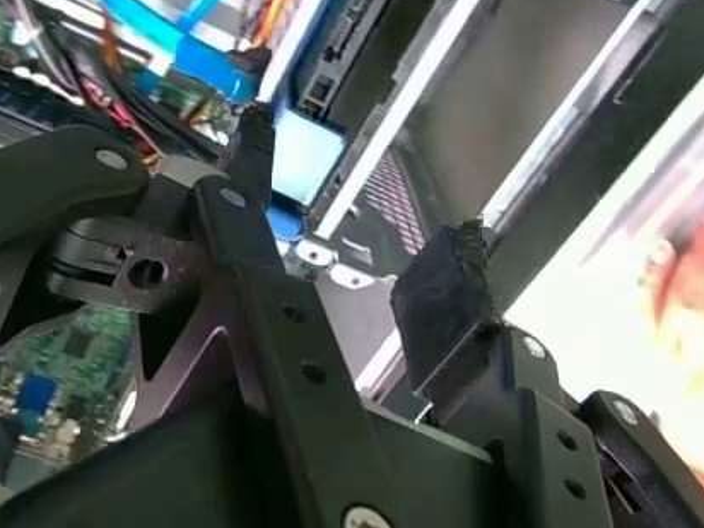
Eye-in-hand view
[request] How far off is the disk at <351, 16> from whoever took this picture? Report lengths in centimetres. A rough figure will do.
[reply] It's 19 centimetres away.
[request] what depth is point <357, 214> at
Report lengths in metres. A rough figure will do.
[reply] Around 0.27 metres.
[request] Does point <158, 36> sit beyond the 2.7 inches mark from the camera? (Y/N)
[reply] Y.
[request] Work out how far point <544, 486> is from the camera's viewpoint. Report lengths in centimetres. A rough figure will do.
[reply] The depth is 8 centimetres.
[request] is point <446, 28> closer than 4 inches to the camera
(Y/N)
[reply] N.
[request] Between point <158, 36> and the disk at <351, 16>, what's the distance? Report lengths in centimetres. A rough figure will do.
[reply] approx 6 centimetres
